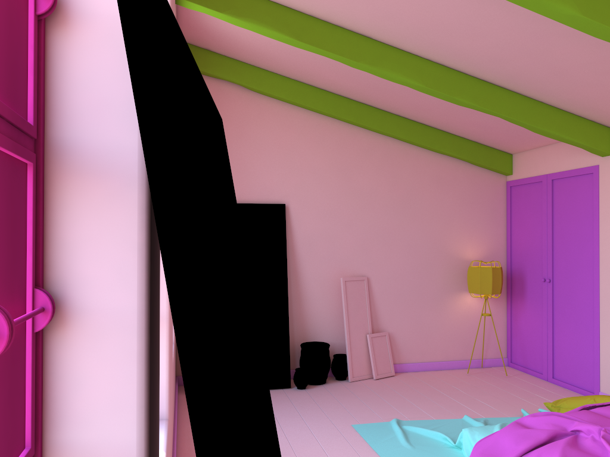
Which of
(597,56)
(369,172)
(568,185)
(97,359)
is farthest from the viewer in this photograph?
(369,172)

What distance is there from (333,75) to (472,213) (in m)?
2.75

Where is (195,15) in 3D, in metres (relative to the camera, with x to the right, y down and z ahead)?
(-1.13, -2.27, 5.47)

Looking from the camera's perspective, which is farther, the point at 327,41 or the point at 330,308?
the point at 330,308

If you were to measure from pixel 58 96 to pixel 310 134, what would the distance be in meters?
5.81

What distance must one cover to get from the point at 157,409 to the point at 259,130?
544cm

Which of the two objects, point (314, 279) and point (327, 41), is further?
point (314, 279)

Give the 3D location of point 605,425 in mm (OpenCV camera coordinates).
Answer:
(2223, 1411, 3907)

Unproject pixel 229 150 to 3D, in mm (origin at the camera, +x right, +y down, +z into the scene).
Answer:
(-929, -1041, 6512)

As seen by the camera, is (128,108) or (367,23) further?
(367,23)

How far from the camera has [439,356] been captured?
7.13 meters

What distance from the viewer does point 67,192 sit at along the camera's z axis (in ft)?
3.44

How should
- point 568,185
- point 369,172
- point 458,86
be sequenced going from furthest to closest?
point 369,172 > point 568,185 > point 458,86

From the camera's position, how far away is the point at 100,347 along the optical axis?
3.48 feet

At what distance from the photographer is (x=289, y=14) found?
4.79 metres

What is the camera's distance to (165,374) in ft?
10.1

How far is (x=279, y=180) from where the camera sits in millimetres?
6648

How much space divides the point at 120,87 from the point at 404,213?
619 cm

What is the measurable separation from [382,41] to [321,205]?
2369mm

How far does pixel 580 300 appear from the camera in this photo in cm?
604

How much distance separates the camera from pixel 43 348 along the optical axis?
1.04 metres

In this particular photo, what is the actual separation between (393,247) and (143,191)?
6101 millimetres

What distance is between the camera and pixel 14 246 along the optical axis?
908mm
